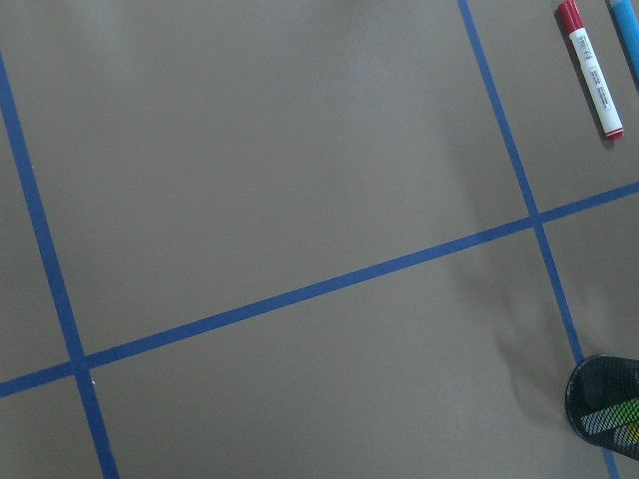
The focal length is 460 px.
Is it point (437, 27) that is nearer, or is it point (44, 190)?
point (44, 190)

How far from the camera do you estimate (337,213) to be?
390 mm

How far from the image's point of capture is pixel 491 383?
0.404 m

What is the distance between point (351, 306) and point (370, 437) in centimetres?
10.7

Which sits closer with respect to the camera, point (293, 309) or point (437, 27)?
point (293, 309)

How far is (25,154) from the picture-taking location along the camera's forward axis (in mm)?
342

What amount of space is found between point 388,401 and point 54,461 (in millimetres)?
253

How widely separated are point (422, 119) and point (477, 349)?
21.0 cm

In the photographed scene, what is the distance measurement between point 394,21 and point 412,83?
5.9 cm

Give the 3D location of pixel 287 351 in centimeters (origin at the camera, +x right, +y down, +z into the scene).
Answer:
(-2.6, 8.8, 36.9)

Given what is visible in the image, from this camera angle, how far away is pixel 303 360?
37.1 centimetres

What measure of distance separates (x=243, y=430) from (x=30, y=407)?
0.152m

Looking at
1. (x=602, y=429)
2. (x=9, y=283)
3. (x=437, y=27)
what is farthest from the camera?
(x=437, y=27)

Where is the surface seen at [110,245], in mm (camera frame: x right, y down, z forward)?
(-157, 3, 349)

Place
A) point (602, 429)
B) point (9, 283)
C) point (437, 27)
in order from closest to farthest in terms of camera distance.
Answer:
point (9, 283), point (602, 429), point (437, 27)

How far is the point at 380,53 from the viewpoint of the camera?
1.355ft

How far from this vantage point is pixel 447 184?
0.414m

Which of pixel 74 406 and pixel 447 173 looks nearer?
pixel 74 406

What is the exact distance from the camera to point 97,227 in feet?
1.142

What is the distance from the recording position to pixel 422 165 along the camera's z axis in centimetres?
41.1

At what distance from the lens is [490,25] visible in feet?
1.447

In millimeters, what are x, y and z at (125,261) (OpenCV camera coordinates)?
(-147, 16, 350)

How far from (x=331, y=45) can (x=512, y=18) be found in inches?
7.37
